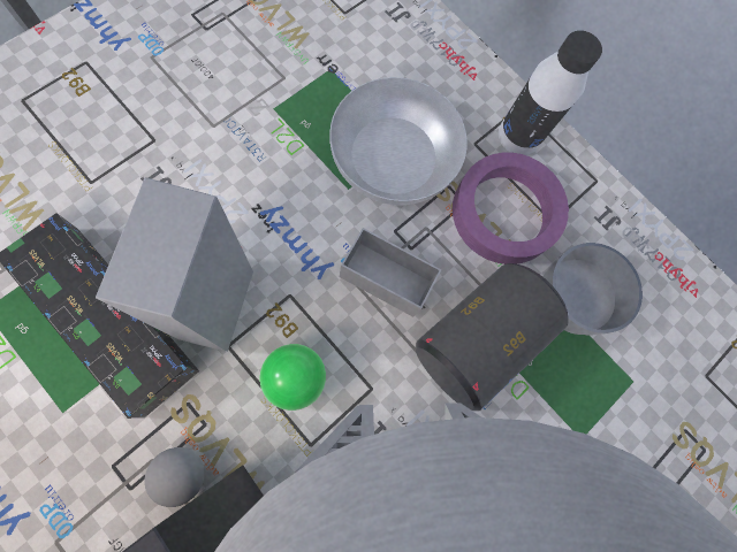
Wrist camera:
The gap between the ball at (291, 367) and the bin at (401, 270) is 2.8 inches.
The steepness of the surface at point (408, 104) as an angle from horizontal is 46 deg.
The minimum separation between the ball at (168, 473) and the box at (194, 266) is 3.2 inches.
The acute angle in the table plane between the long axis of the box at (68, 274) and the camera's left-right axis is 47 deg.
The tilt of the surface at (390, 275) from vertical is 90 deg.
